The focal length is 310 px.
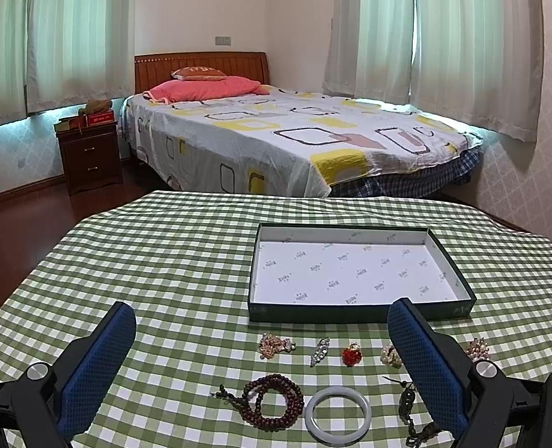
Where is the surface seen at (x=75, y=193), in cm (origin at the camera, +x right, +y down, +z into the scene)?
(-147.1, -21.5, 195.1)

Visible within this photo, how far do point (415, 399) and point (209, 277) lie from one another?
0.345 m

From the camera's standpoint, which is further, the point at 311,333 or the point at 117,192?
the point at 117,192

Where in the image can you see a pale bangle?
(337, 413)

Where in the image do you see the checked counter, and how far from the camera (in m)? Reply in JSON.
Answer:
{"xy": [167, 283], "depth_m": 0.457}

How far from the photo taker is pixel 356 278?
0.485 meters

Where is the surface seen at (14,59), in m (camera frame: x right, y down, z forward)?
(-1.855, -1.171, 1.394)

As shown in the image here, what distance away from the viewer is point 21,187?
1885mm

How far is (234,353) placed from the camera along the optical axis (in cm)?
35.2

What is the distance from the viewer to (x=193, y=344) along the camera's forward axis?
35.9cm

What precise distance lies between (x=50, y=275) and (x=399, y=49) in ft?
7.197

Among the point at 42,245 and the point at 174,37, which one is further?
the point at 174,37

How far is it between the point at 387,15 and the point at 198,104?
1.448 metres

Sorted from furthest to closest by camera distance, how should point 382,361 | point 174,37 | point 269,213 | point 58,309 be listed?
point 174,37
point 269,213
point 58,309
point 382,361

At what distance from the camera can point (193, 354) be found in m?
0.346

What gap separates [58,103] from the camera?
181.1cm

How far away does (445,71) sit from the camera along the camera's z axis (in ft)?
5.136

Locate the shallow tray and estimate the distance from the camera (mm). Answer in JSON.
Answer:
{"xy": [361, 313], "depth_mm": 388}

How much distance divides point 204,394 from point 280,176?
704 millimetres

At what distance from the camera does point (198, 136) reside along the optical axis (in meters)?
1.266
